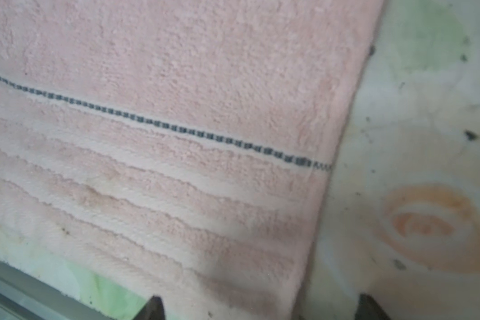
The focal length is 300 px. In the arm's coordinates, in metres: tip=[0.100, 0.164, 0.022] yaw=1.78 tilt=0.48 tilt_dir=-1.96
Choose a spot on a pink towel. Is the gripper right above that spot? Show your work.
Pink towel: at (113, 20)
Where the gripper would land: (272, 284)
Gap right in the image: about -0.064 m
Gap up in the image: about 0.087 m
Image right, in the arm's axes = (cos(yaw), sin(yaw)) = (cos(1.78), sin(1.78)) = (-0.208, 0.978)
Image up, in the arm's axes = (-sin(yaw), cos(yaw)) = (-0.978, -0.208)
Move = gap right * image right + gap up * image up = -0.064 * (-0.208, 0.978) + 0.087 * (-0.978, -0.208) = (-0.072, -0.081) m
Goal = tip + move = (0.100, 0.164) + (-0.072, -0.081) = (0.028, 0.083) m
Length of the move = sqrt((-0.072)^2 + (-0.081)^2) = 0.108 m
Lined up (within 0.02 m)? 0.108 >= 0.02, so no
